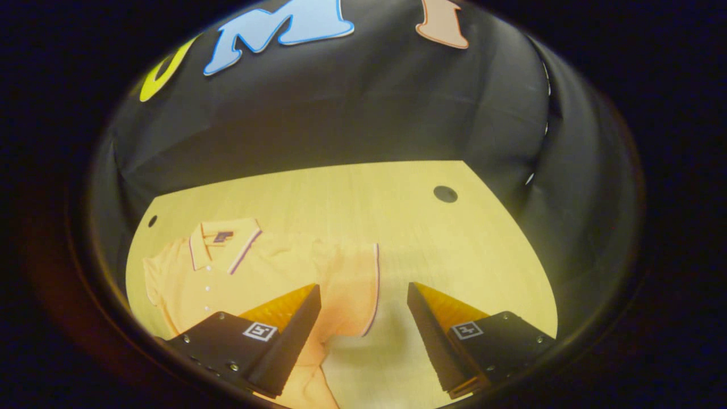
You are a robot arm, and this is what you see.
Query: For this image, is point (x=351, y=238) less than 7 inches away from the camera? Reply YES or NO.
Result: NO
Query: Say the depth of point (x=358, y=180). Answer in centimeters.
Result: 38.5 centimeters
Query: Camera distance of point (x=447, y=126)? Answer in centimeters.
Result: 38.1 centimeters
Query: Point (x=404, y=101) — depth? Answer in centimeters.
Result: 33.6 centimeters
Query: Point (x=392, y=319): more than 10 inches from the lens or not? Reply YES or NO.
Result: NO
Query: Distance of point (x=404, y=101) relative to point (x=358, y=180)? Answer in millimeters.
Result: 236 millimeters
